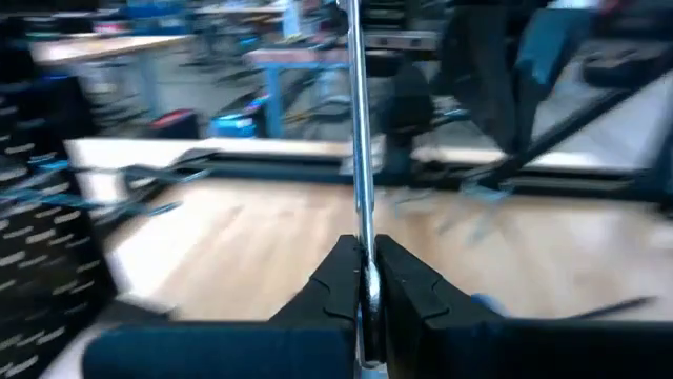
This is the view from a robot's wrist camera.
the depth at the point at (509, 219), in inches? The depth is 17.8 in.
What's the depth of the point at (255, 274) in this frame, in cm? 36.8 cm or so.
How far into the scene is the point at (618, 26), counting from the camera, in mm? 184 mm or so.
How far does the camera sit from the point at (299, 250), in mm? I'd estimate 404 mm.
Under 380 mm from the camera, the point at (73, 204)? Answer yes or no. yes
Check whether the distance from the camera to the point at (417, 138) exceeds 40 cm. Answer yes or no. yes
